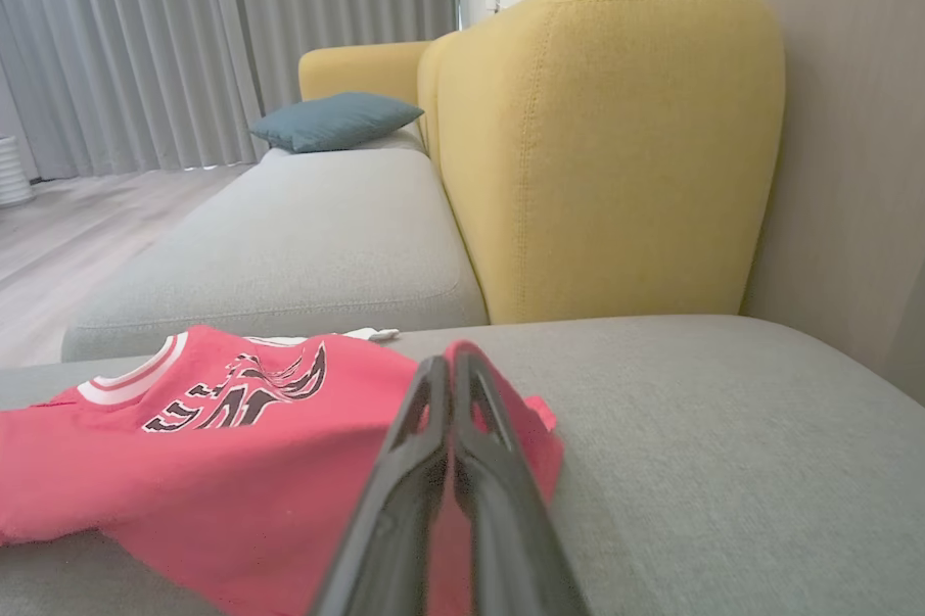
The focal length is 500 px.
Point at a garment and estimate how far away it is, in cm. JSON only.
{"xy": [202, 455], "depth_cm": 23.6}
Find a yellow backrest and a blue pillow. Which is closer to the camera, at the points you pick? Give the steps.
Yellow backrest: pixel (602, 117), depth ≈ 49.7 cm
Blue pillow: pixel (320, 125), depth ≈ 159.8 cm
Depths: 49.7 < 159.8
Closer: yellow backrest
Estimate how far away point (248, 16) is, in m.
3.162
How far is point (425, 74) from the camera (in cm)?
175.9
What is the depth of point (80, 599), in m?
0.238
